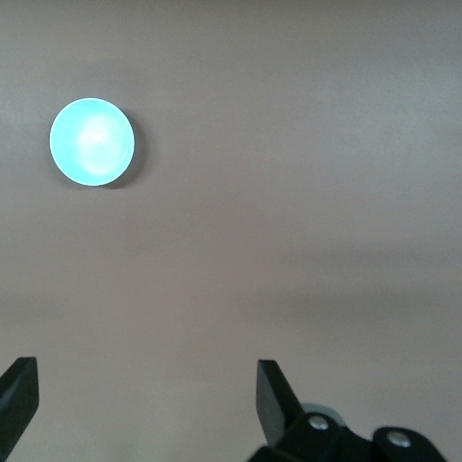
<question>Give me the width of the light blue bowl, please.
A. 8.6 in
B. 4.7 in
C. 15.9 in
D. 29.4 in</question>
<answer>B.</answer>
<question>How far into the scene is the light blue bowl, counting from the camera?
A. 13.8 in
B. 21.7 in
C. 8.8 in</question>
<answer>B.</answer>
